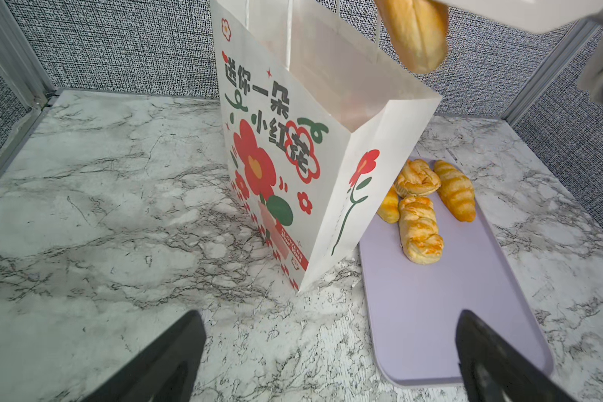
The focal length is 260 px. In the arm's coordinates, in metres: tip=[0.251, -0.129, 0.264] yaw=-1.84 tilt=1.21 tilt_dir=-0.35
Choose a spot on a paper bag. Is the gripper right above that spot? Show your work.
Paper bag: pixel (267, 102)
Spot straight below the gripper: (272, 395)
Offset right in the image ≈ -0.046 m
Offset up in the image ≈ 0.176 m
Image right, in the arm's axes = (cos(yaw), sin(yaw)) = (cos(-1.84), sin(-1.84)) = (-0.266, -0.964)
Image up, in the arm's axes = (-sin(yaw), cos(yaw)) = (0.964, -0.266)
Move = offset right × image right + offset up × image up = -0.046 × (-0.266, -0.964) + 0.176 × (0.964, -0.266) = (0.182, -0.002) m
Goal = tip + move = (0.251, -0.129) + (0.182, -0.002) = (0.433, -0.131) m
Distance to move = √(0.182² + (-0.002)²) = 0.182 m
Lined up (within 0.02 m)? 0.182 ≥ 0.02, so no
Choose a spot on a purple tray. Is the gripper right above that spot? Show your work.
Purple tray: pixel (445, 301)
Spot straight below the gripper: (272, 395)
Offset right in the image ≈ 0.244 m
Offset up in the image ≈ 0.107 m
Image right, in the arm's axes = (cos(yaw), sin(yaw)) = (cos(-1.84), sin(-1.84)) = (-0.266, -0.964)
Image up, in the arm's axes = (-sin(yaw), cos(yaw)) = (0.964, -0.266)
Move = offset right × image right + offset up × image up = 0.244 × (-0.266, -0.964) + 0.107 × (0.964, -0.266) = (0.038, -0.264) m
Goal = tip + move = (0.251, -0.129) + (0.038, -0.264) = (0.289, -0.393) m
Distance to move = √(0.038² + (-0.264)²) = 0.267 m
Lined up (within 0.02 m)? 0.267 ≥ 0.02, so no
